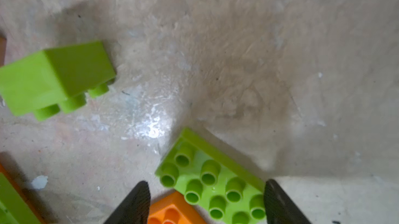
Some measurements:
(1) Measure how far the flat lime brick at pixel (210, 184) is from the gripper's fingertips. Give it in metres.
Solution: 0.005 metres
